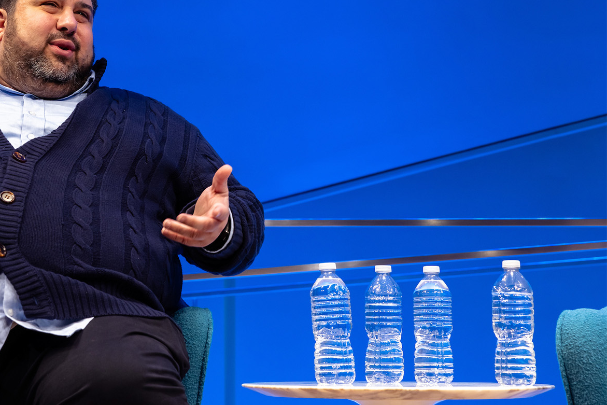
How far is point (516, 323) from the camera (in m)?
3.871
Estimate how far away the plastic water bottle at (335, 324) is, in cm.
390.0
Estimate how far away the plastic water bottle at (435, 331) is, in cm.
392.8
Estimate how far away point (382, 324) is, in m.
4.000
